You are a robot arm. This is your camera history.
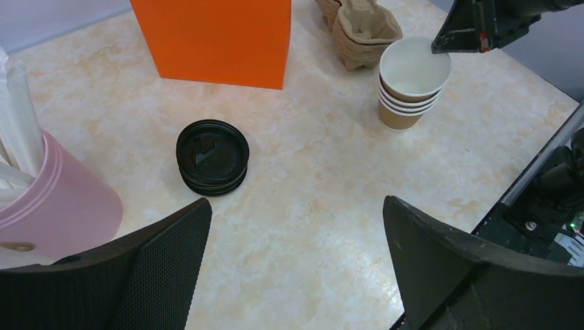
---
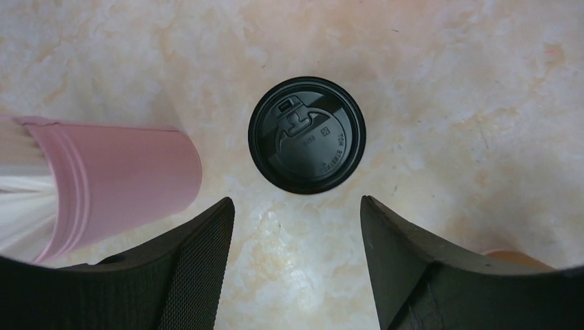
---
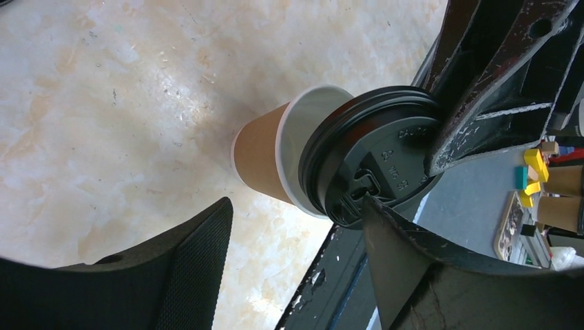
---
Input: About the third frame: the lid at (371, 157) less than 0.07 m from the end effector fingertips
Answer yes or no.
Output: yes
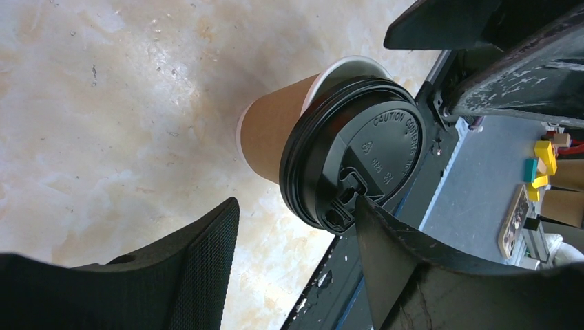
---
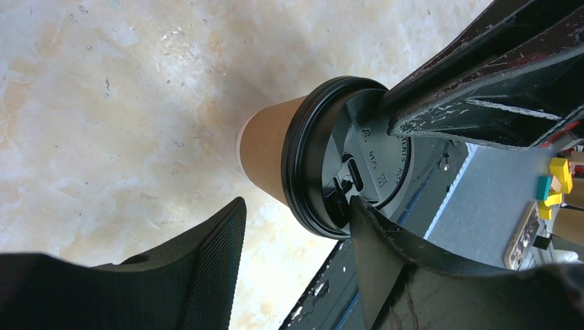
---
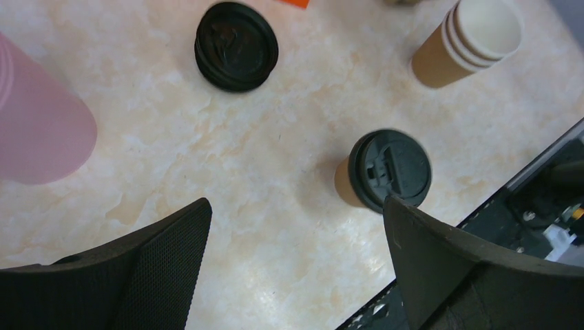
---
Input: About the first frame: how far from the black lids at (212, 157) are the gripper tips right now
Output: around 0.271 m
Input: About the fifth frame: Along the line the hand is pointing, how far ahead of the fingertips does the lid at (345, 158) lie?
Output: around 0.012 m
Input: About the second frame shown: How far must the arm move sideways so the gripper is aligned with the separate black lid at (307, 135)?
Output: right: 0.009 m
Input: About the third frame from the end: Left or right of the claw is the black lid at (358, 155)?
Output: right
